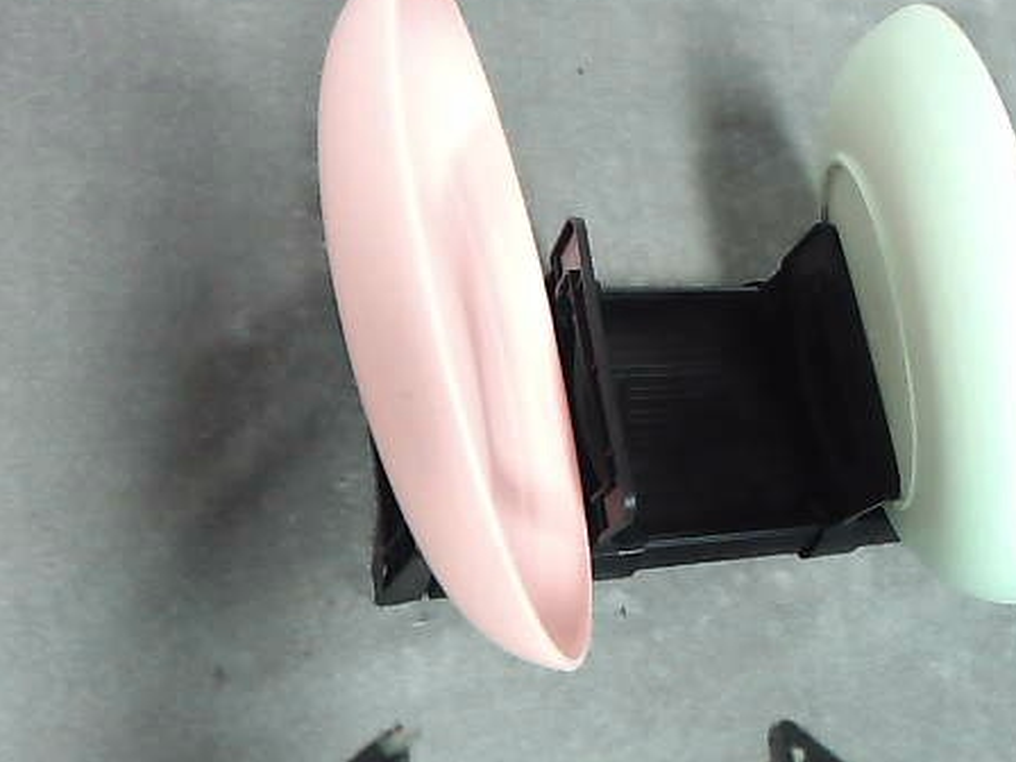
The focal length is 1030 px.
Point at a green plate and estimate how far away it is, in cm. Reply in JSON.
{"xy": [951, 307], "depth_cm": 28.1}
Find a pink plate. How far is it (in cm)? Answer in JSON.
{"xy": [452, 354], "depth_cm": 20.8}
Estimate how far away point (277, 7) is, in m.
0.419
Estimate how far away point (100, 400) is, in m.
0.355
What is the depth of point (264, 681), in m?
0.347
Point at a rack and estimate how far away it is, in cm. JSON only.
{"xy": [704, 418], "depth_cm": 42.3}
